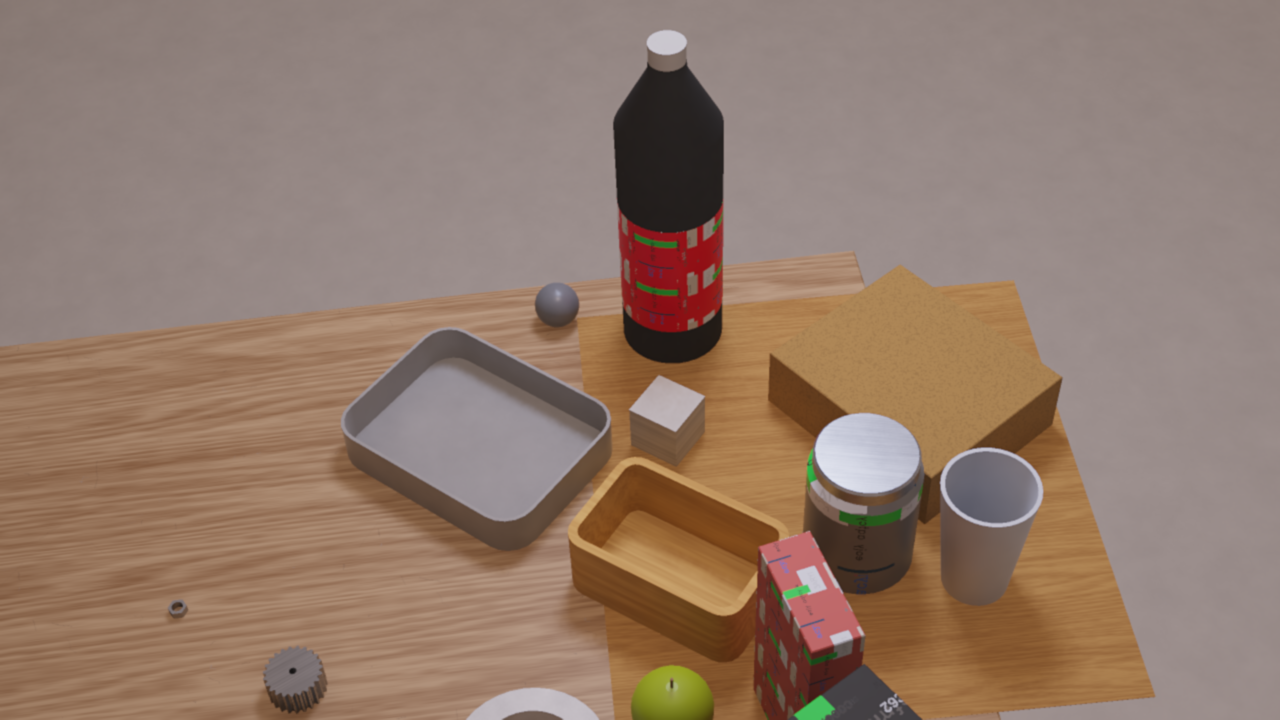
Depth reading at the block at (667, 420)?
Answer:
~1.41 m
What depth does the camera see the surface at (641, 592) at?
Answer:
~1.30 m
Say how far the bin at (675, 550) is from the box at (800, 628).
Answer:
~0.27 m
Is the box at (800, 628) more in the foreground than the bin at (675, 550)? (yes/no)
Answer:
yes
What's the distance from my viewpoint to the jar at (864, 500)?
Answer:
~1.26 m
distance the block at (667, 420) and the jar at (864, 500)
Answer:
~0.21 m
